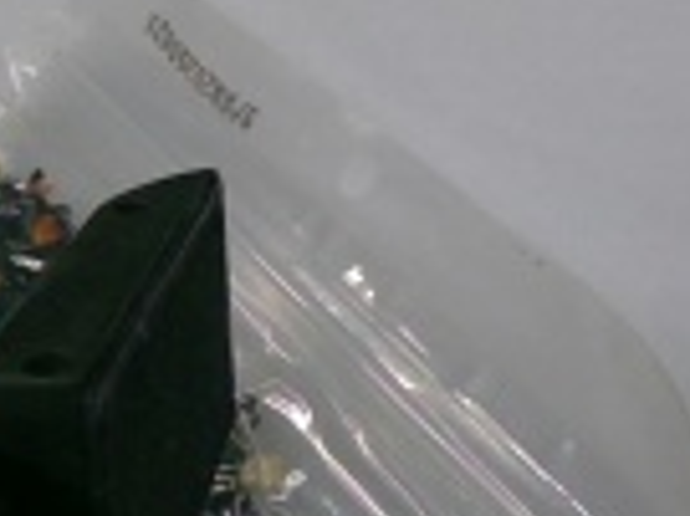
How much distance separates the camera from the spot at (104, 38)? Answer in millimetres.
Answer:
I'd say 245 mm.
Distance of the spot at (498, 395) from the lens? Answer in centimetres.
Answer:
Somewhere near 16.9 cm.
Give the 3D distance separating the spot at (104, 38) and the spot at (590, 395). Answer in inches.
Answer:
Just about 5.3 in.
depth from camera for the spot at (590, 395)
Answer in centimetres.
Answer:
Approximately 17.4 cm.
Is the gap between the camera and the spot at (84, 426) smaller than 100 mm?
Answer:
Yep
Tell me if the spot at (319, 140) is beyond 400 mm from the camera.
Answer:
Nope
